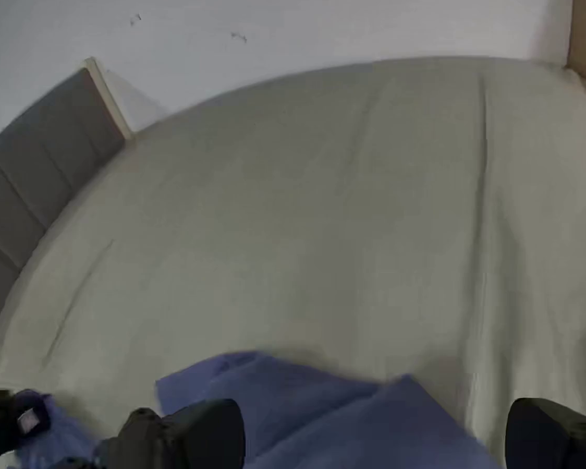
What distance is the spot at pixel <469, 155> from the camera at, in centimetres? Looks like 28.9 centimetres.
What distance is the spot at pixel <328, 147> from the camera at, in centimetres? Looks like 39.0 centimetres.
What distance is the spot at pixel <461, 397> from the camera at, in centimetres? Looks like 13.4 centimetres.
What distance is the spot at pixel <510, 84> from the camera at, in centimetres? Looks like 42.0 centimetres.
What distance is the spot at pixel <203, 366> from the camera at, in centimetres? Looks like 21.8 centimetres.
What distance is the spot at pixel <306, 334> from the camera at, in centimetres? Looks like 20.5 centimetres.
